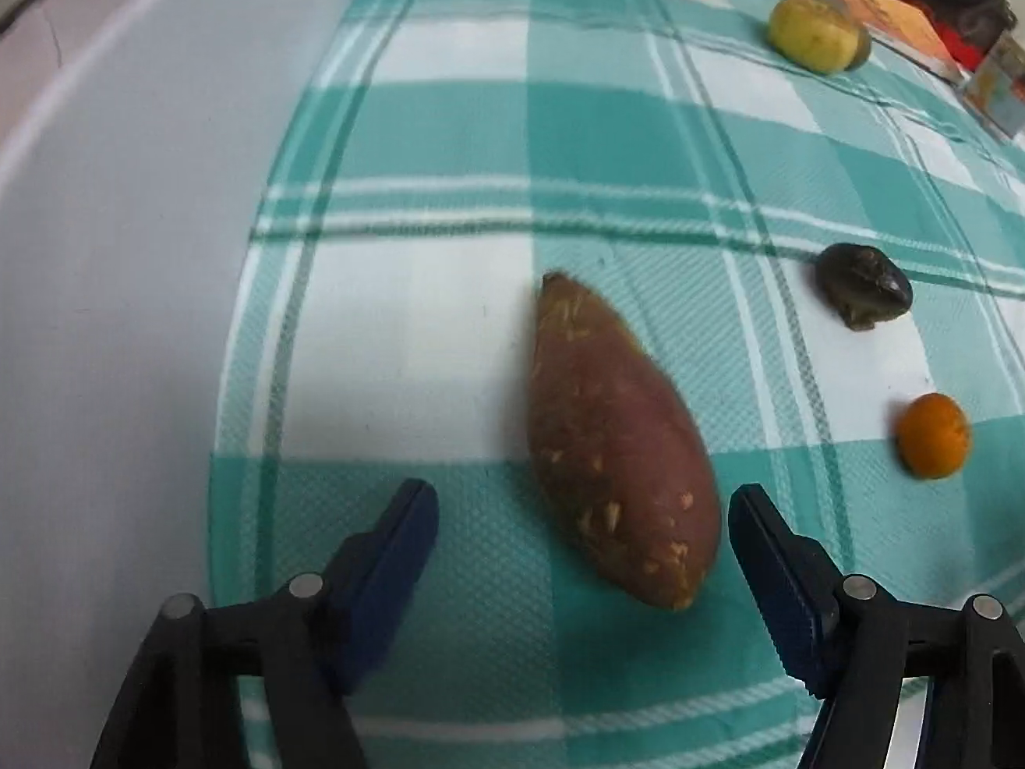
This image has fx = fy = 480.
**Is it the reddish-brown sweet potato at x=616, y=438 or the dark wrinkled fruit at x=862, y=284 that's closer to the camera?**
The reddish-brown sweet potato

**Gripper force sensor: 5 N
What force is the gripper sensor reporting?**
5 N

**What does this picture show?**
A two-fingered gripper is poised over a reddish-brown sweet potato on a green and white checked cloth, with a few other small items of produce nearby.

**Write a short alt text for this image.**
Black gripper fingers reaching toward a sweet potato on a checked tablecloth.

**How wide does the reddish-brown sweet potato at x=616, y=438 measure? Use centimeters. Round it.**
4 cm

